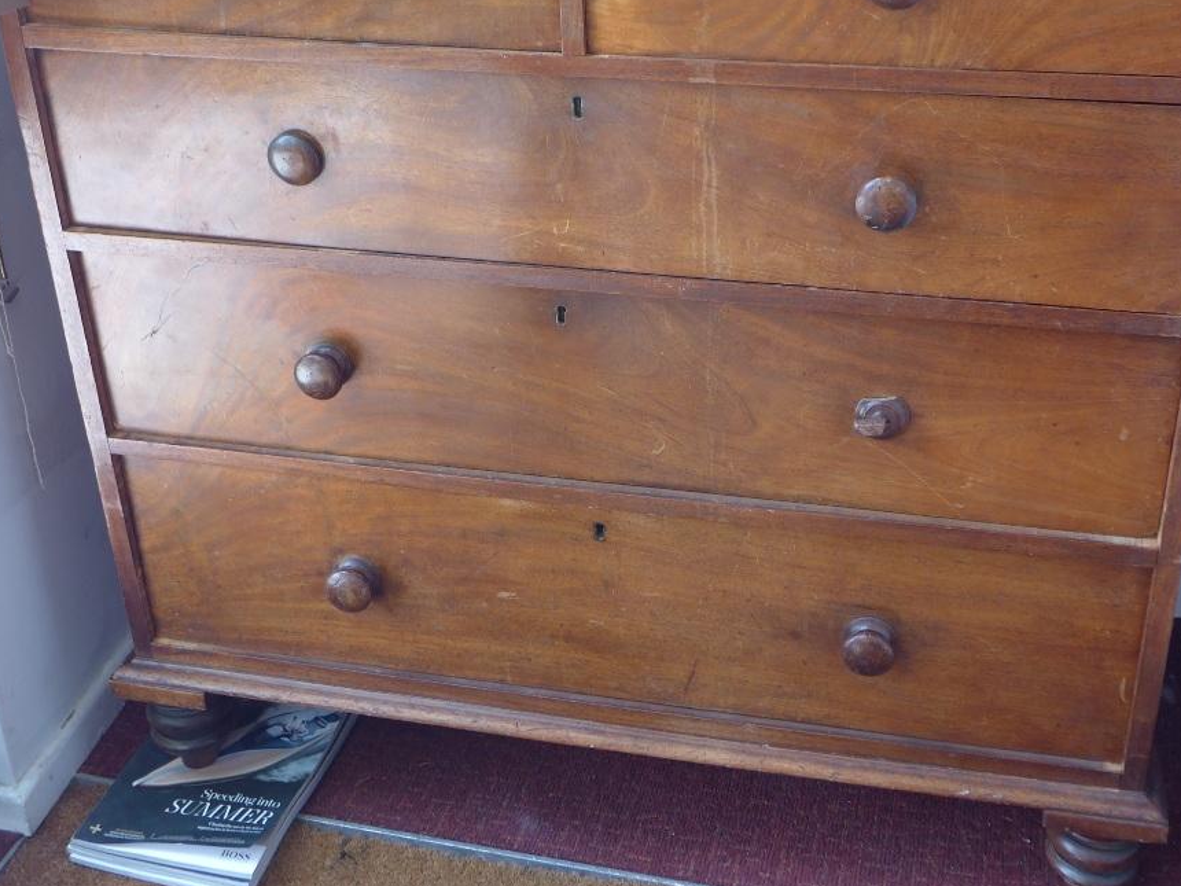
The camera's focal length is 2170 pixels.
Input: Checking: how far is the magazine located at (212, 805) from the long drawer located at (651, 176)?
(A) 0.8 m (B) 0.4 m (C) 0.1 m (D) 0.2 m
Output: A
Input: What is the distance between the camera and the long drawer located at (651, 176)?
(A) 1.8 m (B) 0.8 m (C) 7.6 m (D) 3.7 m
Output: A
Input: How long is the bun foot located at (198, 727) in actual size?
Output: 0.1 m
